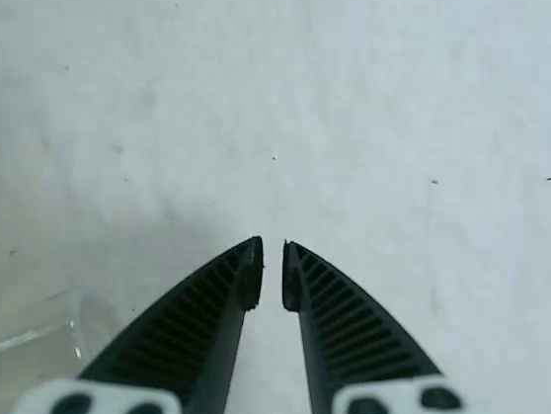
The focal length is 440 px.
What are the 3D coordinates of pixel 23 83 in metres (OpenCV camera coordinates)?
(-0.088, -0.043, 0.160)

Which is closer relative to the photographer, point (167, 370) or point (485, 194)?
point (167, 370)

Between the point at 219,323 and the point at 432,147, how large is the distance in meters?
0.11

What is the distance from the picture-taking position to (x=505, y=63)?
17.5 cm

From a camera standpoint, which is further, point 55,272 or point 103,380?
point 55,272

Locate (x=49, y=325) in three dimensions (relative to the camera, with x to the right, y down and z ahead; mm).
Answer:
(-75, 40, 153)

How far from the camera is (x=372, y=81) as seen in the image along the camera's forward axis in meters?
0.17

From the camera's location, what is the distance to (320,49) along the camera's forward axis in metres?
0.17

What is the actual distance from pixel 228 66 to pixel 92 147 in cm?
5.7

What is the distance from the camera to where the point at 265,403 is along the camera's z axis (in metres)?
0.16

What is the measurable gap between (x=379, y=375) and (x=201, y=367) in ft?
0.11

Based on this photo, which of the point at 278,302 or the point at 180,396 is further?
the point at 278,302

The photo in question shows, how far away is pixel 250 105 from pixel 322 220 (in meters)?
0.05

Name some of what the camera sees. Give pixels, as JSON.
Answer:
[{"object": "clear bottle", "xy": [30, 340]}]

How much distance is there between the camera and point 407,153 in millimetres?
169

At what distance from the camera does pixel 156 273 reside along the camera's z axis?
15.8cm

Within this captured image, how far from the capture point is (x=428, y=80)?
0.565 feet

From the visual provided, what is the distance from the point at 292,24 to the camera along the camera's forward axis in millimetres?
170
